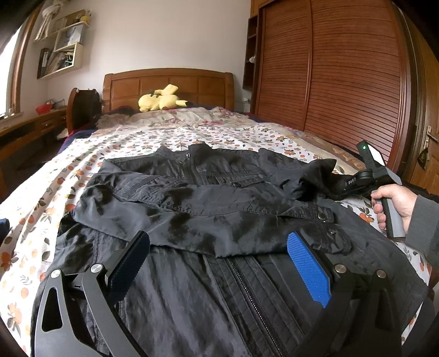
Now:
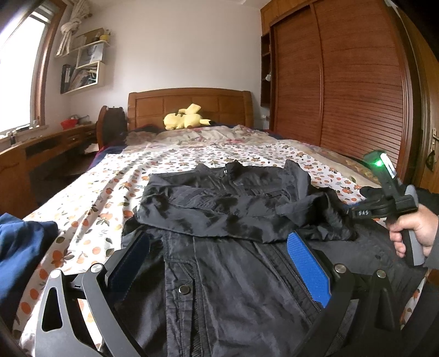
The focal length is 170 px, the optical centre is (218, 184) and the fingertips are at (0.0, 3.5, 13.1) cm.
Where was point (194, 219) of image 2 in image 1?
[133, 218]
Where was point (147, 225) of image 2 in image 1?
[81, 224]
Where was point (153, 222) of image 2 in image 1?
[87, 220]
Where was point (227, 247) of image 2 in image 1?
[164, 261]
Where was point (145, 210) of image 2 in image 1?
[82, 204]
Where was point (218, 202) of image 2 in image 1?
[167, 194]
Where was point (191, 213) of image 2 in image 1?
[132, 209]
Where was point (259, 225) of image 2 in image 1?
[213, 230]
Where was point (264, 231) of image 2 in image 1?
[218, 240]
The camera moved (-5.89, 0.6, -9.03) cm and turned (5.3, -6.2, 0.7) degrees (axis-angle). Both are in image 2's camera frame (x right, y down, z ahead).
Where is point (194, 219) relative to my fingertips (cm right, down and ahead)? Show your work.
Same point in image 1: (133, 218)
Lens distortion: too large to triangulate
Depth by eye ≈ 33.8 cm
Right of the camera ≈ -4.9 cm
Down from the camera ≈ 7.1 cm
Offset = (right, down, depth) - fingertips = (-4.9, 7.1, 33.8) - (0.0, 3.5, 13.1) = (-4.9, 3.6, 20.7) cm
Between the fingers? no
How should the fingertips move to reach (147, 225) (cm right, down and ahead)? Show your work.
Same point in image 1: (81, 224)
Lens distortion: too large to triangulate
Depth by eye ≈ 31.4 cm
Right of the camera ≈ -14.2 cm
Down from the camera ≈ 8.2 cm
Offset = (right, down, depth) - fingertips = (-14.2, 8.2, 31.4) - (0.0, 3.5, 13.1) = (-14.2, 4.7, 18.3) cm
Between the fingers? no
